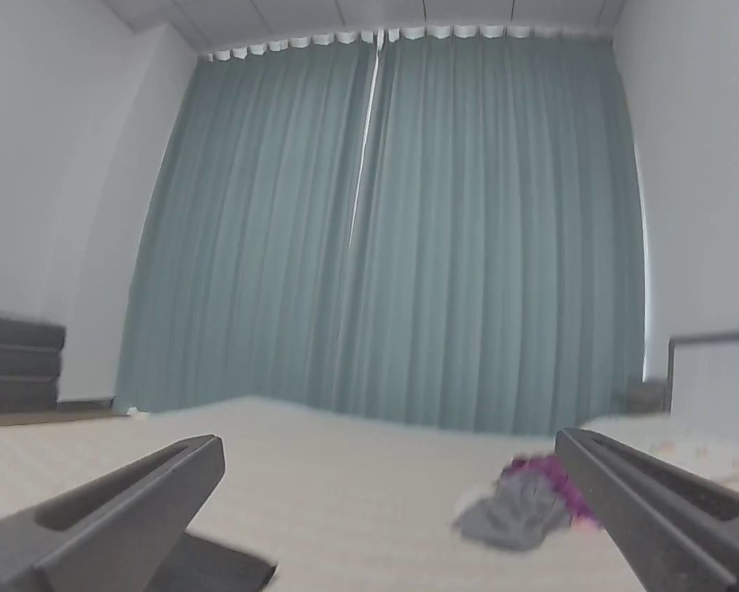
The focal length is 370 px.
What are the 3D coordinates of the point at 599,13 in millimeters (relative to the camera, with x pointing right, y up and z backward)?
(1525, 1833, -1731)

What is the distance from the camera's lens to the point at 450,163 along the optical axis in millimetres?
2040

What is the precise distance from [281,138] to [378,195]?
851 millimetres

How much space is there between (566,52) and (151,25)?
3192mm

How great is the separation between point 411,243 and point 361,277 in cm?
33.8

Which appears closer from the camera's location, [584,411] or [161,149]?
[584,411]

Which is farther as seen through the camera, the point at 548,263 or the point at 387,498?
the point at 548,263

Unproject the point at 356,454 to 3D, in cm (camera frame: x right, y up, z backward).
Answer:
(-4.2, -50.3, -112.6)

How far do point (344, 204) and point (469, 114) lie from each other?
38.00 inches

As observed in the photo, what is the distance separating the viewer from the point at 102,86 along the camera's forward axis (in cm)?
216.5

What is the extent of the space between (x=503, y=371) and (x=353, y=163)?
1.492 meters

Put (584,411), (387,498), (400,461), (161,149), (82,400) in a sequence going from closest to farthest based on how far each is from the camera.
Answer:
(387,498), (400,461), (584,411), (82,400), (161,149)

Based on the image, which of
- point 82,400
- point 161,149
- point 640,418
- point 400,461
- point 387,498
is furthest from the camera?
point 161,149

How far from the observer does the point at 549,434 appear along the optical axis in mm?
1745

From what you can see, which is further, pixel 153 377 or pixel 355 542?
pixel 153 377

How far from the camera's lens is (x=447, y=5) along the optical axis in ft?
6.438

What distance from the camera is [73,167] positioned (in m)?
2.131

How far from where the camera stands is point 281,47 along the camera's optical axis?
2480mm

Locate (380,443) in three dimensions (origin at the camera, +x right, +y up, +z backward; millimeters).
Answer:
(39, -536, -1295)

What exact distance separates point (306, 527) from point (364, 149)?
80.68 inches

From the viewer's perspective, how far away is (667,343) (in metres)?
1.451

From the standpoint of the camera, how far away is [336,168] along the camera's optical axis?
86.71 inches

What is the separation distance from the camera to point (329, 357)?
6.713 feet
